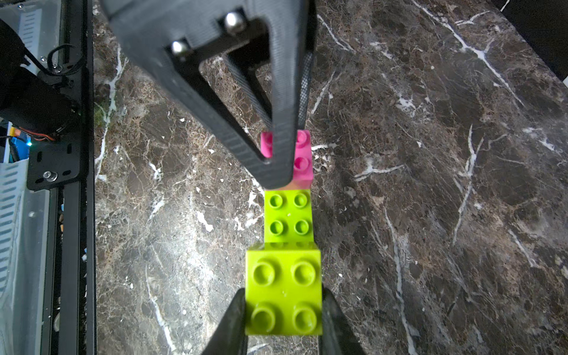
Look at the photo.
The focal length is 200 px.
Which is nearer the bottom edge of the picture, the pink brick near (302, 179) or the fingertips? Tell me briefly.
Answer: The fingertips are nearer the bottom of the picture than the pink brick near (302, 179).
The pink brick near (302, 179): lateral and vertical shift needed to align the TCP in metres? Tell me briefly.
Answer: You'd go 0.012m to the right and 0.036m up.
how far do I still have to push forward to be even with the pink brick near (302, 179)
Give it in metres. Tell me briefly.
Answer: About 0.045m.
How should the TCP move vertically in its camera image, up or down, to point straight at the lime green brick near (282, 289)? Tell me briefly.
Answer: Up, as the camera sees it.
